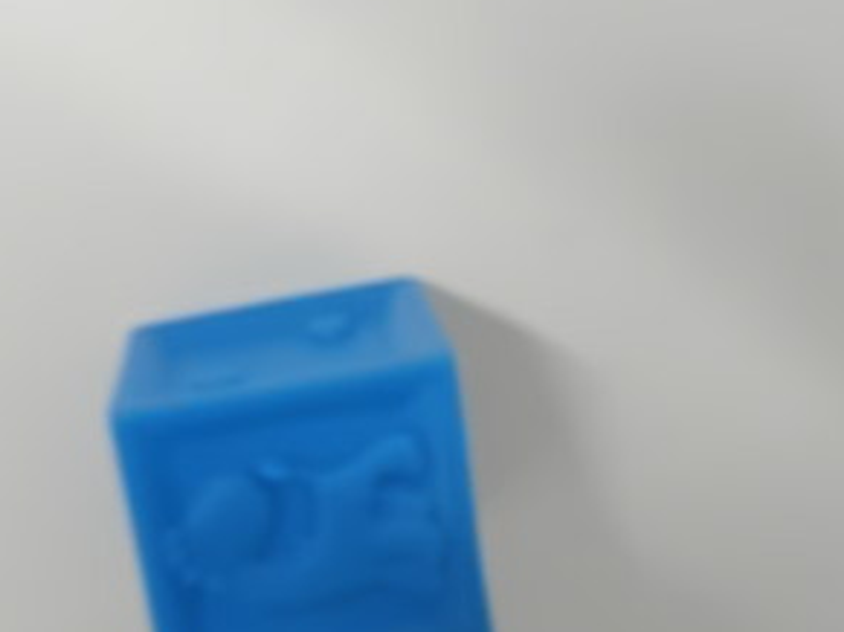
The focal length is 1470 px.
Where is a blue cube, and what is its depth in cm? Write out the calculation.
Position in the image: (291, 436)
Opposite edges: (135, 522), (466, 466)
Size in the image = √((466 - 135)² + (522 - 466)²) = 336 px
Actual size ≈ 5.2 cm
Distance = focal length · actual size / size in the image = 1470 · 5.2 / 336 = 22.8 cm
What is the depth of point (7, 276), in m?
0.27
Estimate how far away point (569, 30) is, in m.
0.25
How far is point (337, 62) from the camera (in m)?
0.26
